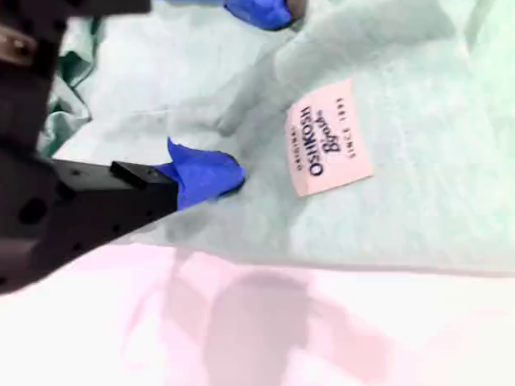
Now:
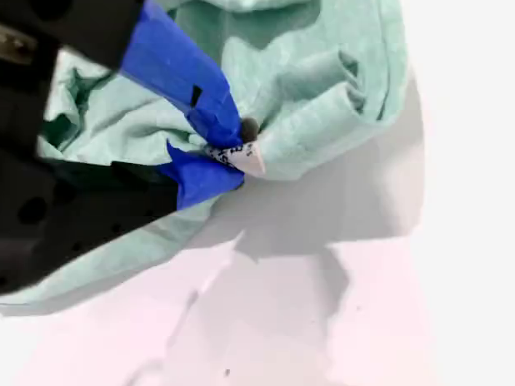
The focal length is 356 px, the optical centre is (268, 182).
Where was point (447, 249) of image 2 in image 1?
out of view
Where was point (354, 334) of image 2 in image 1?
out of view
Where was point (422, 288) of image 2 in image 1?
out of view
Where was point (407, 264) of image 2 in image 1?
out of view
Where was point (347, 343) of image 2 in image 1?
out of view
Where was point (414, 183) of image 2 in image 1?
out of view
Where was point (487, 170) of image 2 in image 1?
out of view
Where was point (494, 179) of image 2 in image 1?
out of view
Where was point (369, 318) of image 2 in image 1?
out of view
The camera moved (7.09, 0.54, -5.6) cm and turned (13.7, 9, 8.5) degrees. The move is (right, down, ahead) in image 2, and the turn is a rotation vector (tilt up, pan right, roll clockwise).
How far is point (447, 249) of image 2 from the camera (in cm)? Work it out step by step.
Same point in image 1: out of view, so can't triangulate
Estimated depth ≈ 12.5 cm
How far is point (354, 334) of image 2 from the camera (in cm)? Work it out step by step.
Same point in image 1: out of view, so can't triangulate
Estimated depth ≈ 12.7 cm
